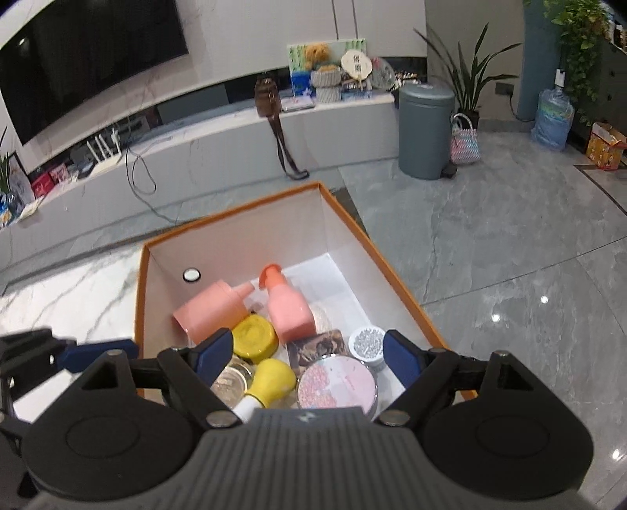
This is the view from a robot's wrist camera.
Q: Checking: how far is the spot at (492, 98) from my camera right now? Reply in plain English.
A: About 1.36 metres from the camera.
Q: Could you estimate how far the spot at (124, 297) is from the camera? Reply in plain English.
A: 0.40 metres, roughly.
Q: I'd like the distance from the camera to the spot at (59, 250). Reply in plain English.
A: 1.31 metres, roughly.
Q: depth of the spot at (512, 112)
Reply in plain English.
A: Approximately 1.42 metres.
